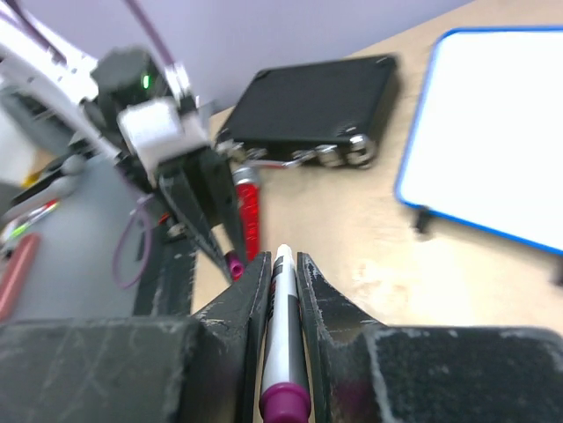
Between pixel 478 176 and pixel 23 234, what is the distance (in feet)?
3.259

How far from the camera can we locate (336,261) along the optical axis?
18.32 inches

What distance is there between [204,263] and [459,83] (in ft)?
1.431

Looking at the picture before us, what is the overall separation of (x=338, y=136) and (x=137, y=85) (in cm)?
29.2

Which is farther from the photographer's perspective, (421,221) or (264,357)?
(421,221)

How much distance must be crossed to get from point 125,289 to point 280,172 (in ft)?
1.099

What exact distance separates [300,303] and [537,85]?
0.373m

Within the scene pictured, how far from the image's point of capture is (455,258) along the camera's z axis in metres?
0.403

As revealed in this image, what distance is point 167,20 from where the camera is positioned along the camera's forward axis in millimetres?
681

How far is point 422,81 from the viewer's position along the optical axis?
23.22 inches

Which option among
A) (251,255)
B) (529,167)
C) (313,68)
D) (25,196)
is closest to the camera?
(529,167)

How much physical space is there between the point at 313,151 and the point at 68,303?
0.526 m

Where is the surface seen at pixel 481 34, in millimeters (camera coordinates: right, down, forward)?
(211, -199, 374)

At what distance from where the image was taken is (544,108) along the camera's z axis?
341 mm

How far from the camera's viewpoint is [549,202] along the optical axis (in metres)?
0.343

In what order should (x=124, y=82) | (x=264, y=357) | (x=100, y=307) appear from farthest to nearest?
(x=100, y=307) > (x=124, y=82) > (x=264, y=357)

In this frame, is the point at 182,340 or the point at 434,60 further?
the point at 434,60

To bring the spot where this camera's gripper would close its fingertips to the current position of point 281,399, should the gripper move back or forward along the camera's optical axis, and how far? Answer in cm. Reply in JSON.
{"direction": "back", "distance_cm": 7.5}

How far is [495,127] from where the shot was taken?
37.1cm

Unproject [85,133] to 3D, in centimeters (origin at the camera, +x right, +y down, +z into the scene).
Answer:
(-30.6, -12.6, 51.7)

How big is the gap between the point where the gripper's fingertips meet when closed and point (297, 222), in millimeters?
381

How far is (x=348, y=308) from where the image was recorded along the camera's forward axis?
9.0 cm

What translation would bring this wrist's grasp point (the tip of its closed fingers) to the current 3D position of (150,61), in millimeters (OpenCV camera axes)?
(-120, -155, 154)

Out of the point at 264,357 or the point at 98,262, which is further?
the point at 98,262

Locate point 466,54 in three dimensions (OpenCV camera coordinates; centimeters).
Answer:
(20.0, -18.3, 38.5)

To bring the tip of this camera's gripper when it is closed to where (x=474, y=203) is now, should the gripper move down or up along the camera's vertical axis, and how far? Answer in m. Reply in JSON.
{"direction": "up", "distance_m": 0.033}

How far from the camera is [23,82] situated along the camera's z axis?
0.422 metres
